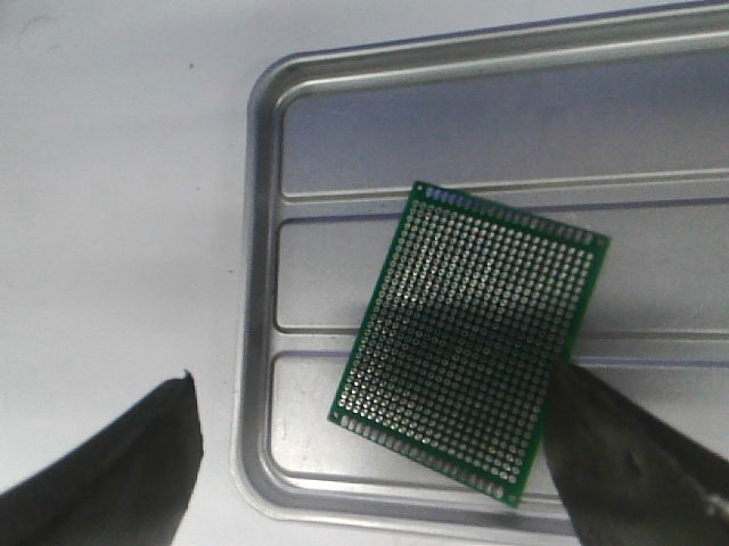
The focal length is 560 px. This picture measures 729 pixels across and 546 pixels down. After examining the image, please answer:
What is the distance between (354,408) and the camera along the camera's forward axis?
0.173 meters

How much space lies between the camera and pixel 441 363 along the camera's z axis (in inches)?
6.61

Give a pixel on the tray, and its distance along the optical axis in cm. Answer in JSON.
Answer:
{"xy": [264, 283], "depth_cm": 18.9}

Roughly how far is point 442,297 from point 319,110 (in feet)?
0.258

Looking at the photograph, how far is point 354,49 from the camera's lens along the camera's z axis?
0.625 ft

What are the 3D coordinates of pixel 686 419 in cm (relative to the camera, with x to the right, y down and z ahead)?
(8.7, 4.3, 15.2)

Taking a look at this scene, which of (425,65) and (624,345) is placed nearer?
(624,345)

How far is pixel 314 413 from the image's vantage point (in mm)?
179

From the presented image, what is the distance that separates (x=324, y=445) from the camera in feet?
0.580

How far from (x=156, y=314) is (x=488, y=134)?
5.15 inches

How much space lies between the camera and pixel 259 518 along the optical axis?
18.1cm

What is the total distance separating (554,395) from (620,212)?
7.8 cm

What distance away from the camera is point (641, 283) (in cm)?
16.1

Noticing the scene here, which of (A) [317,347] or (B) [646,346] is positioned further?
(A) [317,347]

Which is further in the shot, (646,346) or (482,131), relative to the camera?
(482,131)

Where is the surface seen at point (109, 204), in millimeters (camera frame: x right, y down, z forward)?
(-96, -21, 215)

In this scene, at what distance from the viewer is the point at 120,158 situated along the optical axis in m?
0.217

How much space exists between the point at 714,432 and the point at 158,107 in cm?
21.1
